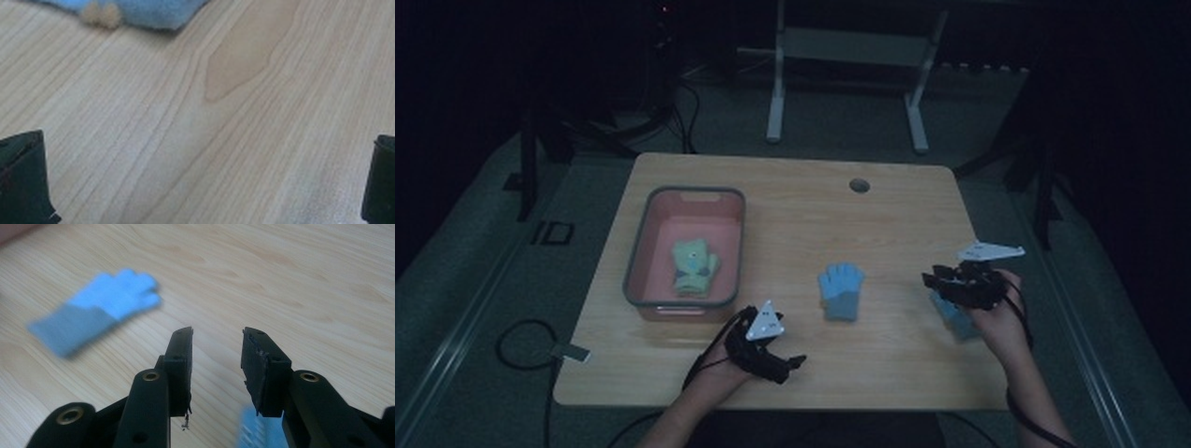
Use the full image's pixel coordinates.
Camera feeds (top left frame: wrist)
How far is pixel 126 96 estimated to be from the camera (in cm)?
14.7

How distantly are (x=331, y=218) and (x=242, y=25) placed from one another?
96mm

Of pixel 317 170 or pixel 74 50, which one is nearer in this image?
pixel 317 170

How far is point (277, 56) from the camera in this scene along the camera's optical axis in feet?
0.55

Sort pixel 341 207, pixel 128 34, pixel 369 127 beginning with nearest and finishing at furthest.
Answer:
1. pixel 341 207
2. pixel 369 127
3. pixel 128 34

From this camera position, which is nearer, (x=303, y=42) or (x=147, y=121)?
(x=147, y=121)

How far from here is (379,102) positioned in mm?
154

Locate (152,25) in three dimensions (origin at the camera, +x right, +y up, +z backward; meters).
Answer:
(-0.020, 0.037, -0.166)

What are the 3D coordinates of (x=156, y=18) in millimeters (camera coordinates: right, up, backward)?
(-18, 39, -163)

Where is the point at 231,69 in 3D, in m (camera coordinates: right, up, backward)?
(0.014, 0.017, -0.160)

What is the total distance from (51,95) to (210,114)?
62 millimetres

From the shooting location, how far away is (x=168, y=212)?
0.384ft

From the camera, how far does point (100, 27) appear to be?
0.17m

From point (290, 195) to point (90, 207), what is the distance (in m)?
0.07

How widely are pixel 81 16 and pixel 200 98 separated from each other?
0.07m

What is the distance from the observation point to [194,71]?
0.16 metres

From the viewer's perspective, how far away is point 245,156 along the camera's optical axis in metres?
0.13

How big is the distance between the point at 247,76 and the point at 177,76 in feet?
0.09

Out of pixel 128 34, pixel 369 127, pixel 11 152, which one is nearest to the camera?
pixel 11 152

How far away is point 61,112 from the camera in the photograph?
0.14 metres

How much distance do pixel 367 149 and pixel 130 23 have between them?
11.2 centimetres

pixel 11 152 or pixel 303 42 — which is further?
pixel 303 42

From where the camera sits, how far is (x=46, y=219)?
98mm
